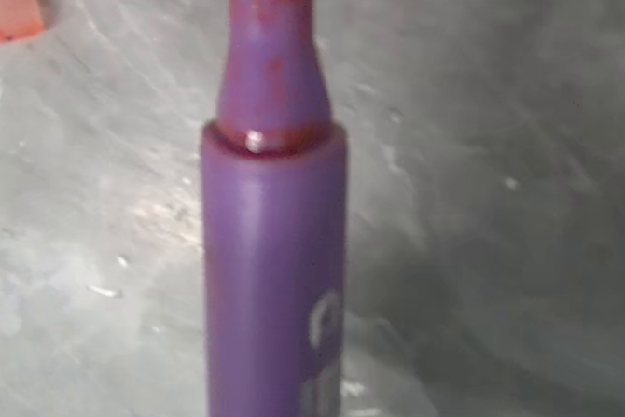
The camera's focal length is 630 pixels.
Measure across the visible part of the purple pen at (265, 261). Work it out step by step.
Actual size: about 1.4 cm
Endpoints: (205, 261), (344, 261)
Apparent size = 344 - 205 = 139 px
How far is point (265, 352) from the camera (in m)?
0.061
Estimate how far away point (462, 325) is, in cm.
11.5
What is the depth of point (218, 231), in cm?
6.0
